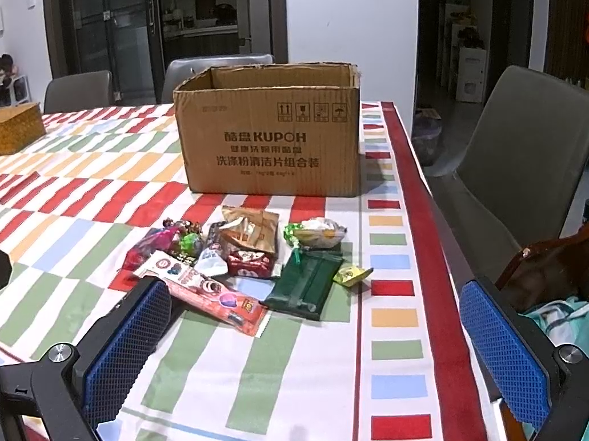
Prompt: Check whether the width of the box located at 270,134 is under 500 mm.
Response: yes

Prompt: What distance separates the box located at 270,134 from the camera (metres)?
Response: 0.425 m

